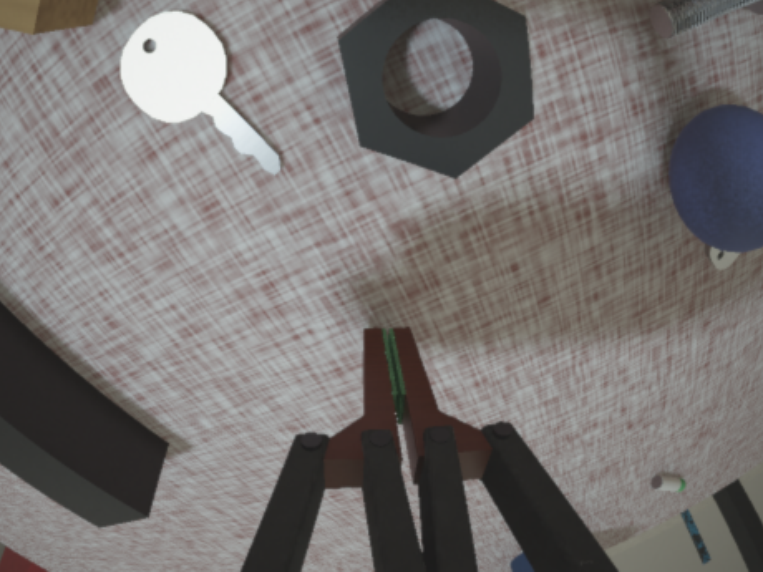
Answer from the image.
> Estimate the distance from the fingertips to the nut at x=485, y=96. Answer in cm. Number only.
8.0
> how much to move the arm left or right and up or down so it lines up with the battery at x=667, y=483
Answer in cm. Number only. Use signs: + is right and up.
20.7, -14.8
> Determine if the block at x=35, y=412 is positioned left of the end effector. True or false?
true
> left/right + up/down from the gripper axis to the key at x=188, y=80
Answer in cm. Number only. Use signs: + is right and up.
-5.1, 8.0
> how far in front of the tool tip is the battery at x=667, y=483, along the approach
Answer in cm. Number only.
0.8
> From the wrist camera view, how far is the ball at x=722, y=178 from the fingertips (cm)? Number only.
10.9
